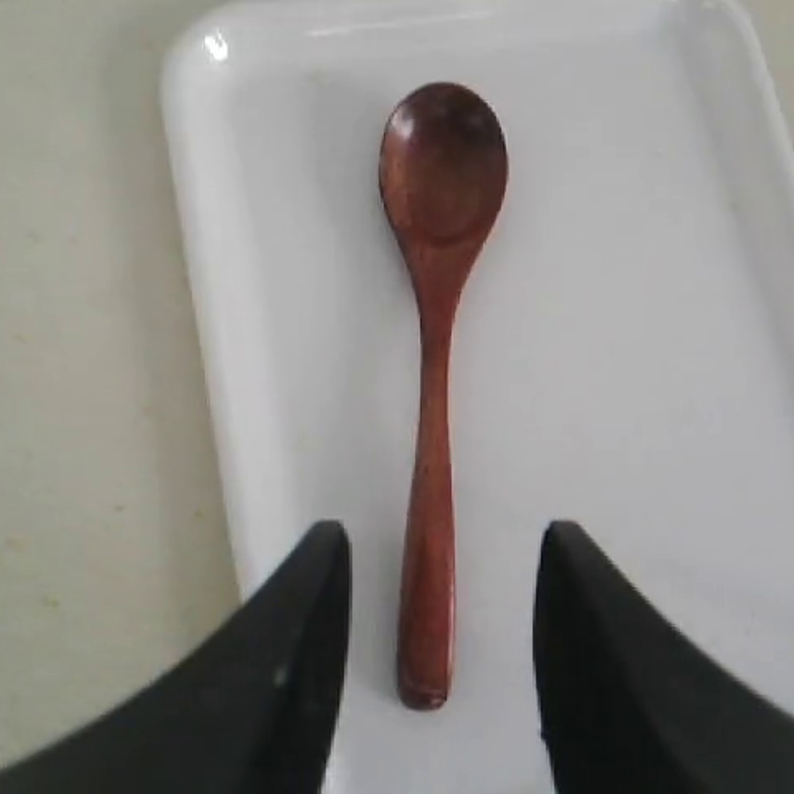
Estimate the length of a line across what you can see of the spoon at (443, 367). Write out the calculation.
Actual size ≈ 18.3 cm
Edge pixels: (443, 83), (443, 702)
Apparent size = 702 - 83 = 619 px
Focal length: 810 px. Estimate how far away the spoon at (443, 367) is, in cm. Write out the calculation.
Depth = focal length · actual size / apparent size = 810 · 18.3 / 619 = 23.9 cm
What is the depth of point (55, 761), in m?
0.062
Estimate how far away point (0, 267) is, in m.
0.244
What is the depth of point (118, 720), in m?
0.069
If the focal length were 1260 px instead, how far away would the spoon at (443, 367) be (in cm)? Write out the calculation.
Depth = focal length · actual size / apparent size = 1260 · 18.3 / 619 = 37.3 cm
